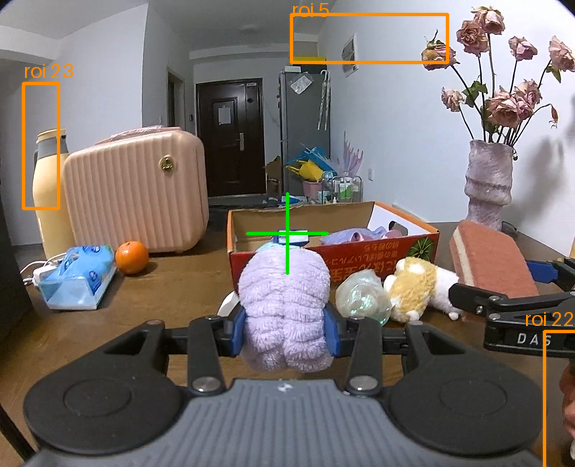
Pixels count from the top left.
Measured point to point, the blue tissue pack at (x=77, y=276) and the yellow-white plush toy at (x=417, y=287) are four hundred forty-seven millimetres apart.
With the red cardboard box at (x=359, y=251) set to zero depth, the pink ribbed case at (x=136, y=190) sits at seventy-nine millimetres.
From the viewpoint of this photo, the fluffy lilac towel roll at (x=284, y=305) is one hundred thirty millimetres away.
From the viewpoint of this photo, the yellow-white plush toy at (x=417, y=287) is two hundred seventy-eight millimetres away.
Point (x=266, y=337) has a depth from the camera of one hundred twenty-one millimetres.
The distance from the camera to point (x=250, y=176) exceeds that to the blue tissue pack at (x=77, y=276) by four thousand four hundred eighty-two millimetres.
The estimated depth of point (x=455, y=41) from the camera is six hundred ninety-eight millimetres.
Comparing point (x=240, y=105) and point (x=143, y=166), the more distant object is point (x=240, y=105).
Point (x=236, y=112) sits four thousand three hundred twenty-eight millimetres from the camera.
